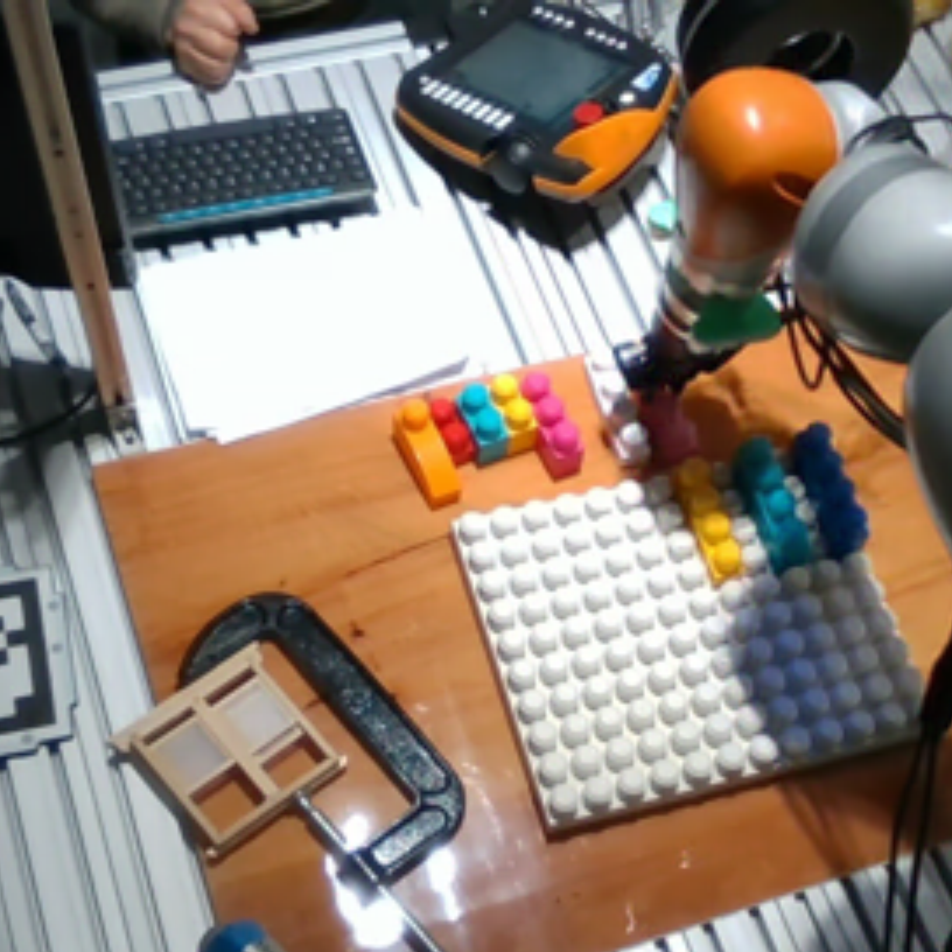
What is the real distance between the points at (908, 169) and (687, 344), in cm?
39.9
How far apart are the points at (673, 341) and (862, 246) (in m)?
0.41
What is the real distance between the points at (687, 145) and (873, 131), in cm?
14.3
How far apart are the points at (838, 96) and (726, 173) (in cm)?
12.2
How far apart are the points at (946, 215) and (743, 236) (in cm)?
24.2
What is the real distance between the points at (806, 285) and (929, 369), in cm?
21.2
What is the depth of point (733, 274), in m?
1.30
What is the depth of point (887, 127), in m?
1.21
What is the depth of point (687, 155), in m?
1.22
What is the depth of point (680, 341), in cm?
143.6
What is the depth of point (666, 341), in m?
1.45
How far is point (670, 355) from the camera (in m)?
1.48
